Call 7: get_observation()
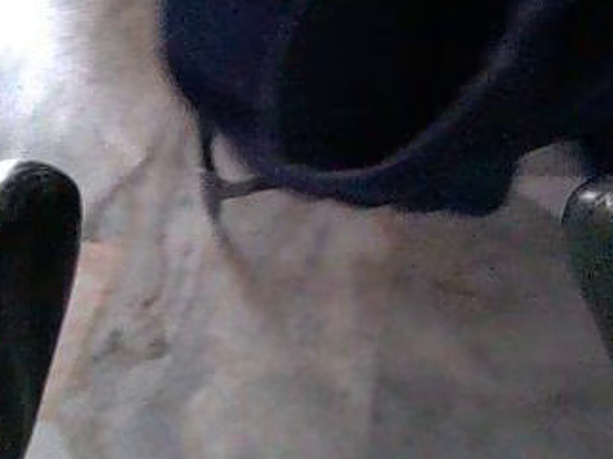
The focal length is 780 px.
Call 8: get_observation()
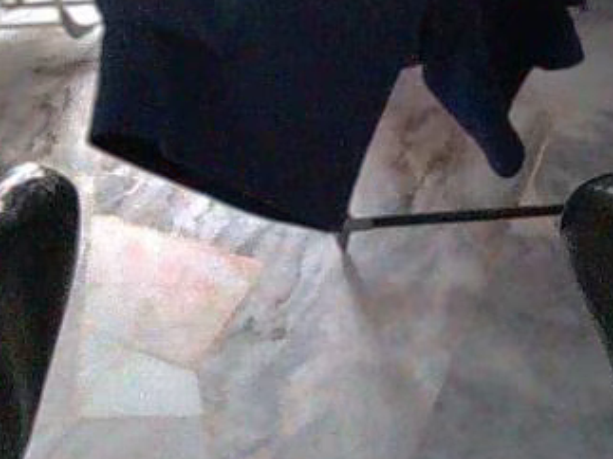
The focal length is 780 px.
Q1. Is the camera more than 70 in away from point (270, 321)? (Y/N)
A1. N

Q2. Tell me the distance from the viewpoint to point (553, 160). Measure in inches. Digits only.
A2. 47.2

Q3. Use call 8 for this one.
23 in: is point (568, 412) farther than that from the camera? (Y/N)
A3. Y

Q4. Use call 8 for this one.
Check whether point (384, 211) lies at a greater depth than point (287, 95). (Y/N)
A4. Y

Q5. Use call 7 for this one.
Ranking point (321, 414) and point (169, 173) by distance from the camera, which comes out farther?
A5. point (169, 173)

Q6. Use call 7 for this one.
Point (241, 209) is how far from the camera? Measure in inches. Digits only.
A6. 35.4

